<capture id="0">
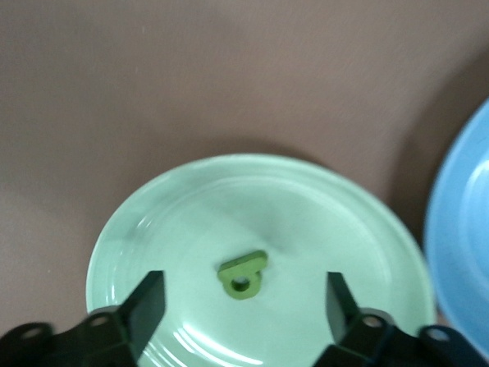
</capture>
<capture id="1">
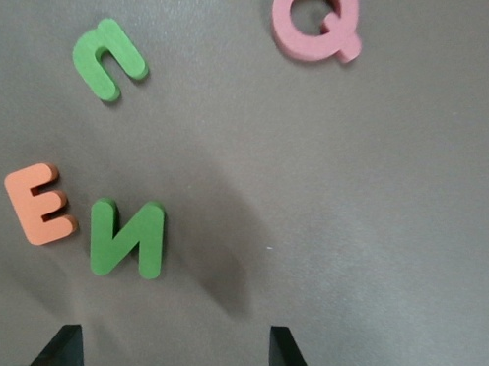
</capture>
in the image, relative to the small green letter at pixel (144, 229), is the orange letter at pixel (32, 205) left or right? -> Left
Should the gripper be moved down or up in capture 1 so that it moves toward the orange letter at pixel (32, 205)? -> Up
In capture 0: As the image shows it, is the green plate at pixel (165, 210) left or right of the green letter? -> Left
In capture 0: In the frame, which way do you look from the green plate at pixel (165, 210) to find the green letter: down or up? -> Down
